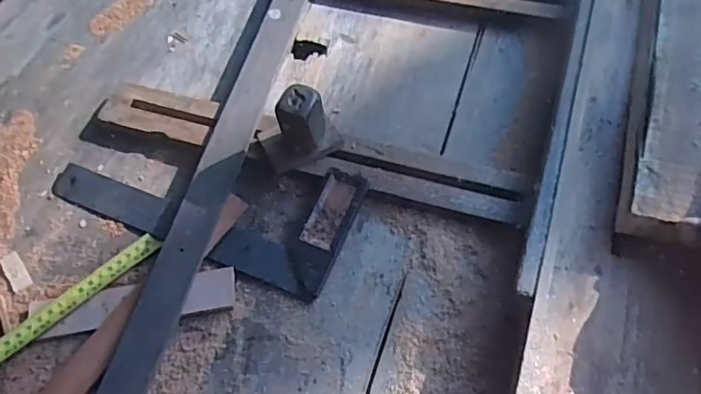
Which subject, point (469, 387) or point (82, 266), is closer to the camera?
point (469, 387)

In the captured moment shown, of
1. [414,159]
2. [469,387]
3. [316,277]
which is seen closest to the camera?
[469,387]

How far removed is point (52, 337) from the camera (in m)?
0.49

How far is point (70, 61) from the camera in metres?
0.69

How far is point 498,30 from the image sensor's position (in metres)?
0.66

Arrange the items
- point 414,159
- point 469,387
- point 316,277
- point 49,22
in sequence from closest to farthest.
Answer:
point 469,387
point 316,277
point 414,159
point 49,22

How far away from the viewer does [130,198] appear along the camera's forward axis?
1.847 ft

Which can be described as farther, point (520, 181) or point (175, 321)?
point (520, 181)

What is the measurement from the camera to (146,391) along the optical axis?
1.469 feet

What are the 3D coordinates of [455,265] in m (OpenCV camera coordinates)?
(0.092, 0.060, 0.503)

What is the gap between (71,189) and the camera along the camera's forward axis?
57.5 centimetres

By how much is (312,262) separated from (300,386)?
105 millimetres

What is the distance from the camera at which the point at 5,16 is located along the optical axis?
2.455ft

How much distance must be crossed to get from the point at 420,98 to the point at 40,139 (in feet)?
1.38

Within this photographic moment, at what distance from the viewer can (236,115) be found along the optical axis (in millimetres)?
581

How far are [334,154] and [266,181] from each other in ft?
0.24

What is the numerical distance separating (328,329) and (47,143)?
1.256ft

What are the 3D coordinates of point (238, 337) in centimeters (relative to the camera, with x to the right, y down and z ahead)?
(-9.5, 12.0, 48.2)

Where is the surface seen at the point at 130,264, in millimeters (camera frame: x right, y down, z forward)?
(-204, 62, 524)

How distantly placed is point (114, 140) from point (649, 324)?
1.783 feet

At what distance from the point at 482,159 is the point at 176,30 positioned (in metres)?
0.41

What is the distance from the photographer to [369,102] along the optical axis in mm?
617

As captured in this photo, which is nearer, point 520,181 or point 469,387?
point 469,387
